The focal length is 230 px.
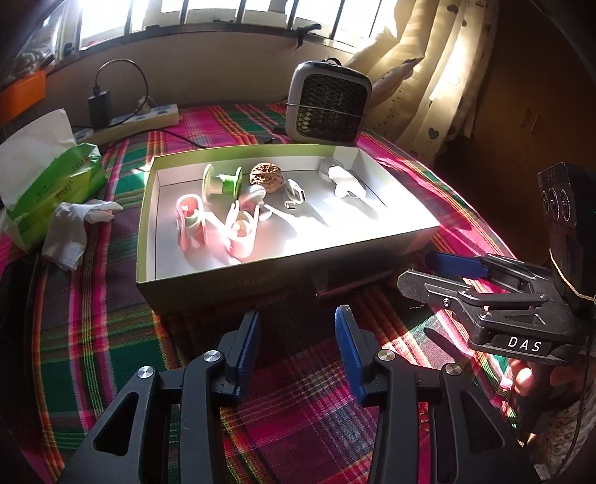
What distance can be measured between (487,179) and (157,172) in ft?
3.639

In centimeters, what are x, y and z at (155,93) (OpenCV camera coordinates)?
(-33.3, -37.5, 36.1)

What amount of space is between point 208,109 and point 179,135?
0.597ft

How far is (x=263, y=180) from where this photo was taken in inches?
7.88

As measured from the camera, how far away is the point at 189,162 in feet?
0.630

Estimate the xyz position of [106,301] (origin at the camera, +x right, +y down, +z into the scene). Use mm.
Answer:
(-132, 34, 116)

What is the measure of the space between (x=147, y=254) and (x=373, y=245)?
0.154 metres

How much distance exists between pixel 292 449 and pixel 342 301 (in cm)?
10.4

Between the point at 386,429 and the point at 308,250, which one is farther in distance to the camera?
the point at 308,250

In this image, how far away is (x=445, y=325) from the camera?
0.159 m

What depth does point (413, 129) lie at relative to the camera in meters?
0.708

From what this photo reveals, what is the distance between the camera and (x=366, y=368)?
0.235 ft

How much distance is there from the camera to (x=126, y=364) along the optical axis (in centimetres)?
9.6

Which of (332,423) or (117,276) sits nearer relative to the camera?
(332,423)

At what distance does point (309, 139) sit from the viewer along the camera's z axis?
30.8cm

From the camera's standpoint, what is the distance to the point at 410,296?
0.140 meters

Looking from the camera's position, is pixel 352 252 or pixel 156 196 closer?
pixel 352 252
